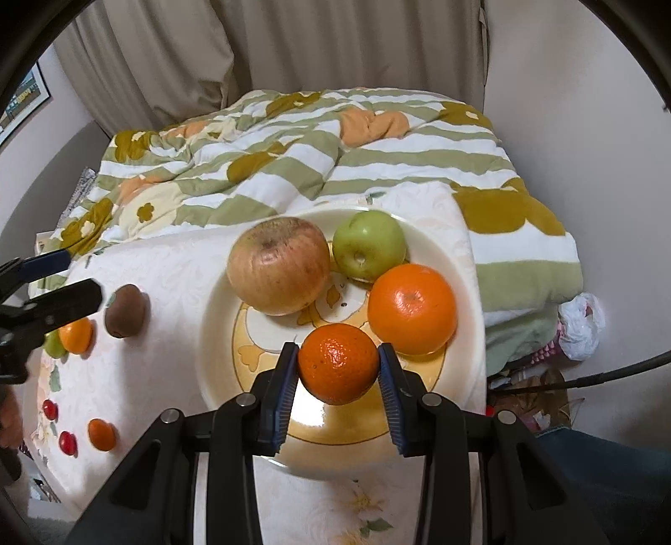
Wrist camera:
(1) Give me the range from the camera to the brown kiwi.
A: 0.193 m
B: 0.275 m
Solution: A
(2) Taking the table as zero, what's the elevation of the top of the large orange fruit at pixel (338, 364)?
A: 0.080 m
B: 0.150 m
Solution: A
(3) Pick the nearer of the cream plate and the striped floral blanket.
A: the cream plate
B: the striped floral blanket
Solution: A
